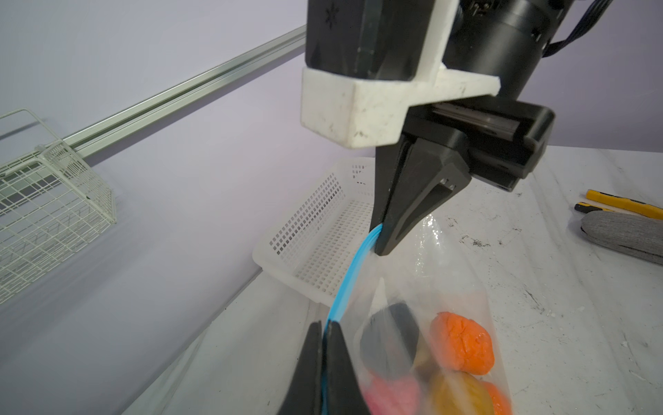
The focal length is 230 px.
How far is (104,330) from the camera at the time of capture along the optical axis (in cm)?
41.8

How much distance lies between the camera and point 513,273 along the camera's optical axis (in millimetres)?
385

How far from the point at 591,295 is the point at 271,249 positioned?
0.527 metres

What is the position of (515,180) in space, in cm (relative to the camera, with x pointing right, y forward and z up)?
(11.1, 13.6, 1.3)

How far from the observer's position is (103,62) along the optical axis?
333 millimetres

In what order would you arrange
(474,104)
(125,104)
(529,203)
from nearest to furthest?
(474,104) < (125,104) < (529,203)

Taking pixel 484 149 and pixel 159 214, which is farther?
pixel 159 214

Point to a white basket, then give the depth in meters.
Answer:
[323, 229], 0.605 meters

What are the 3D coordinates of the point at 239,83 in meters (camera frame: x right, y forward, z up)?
(-0.173, 0.470, 0.226)

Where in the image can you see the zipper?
[353, 271]

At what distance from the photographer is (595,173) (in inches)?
18.45

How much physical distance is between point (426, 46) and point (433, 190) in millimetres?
106

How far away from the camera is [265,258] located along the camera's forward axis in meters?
0.470

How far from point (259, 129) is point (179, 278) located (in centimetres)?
33.8

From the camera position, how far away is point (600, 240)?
36.7cm

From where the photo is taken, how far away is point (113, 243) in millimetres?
398

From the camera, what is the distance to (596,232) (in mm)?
368

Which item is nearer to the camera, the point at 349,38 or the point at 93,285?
the point at 349,38

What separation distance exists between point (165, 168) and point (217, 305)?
314 millimetres
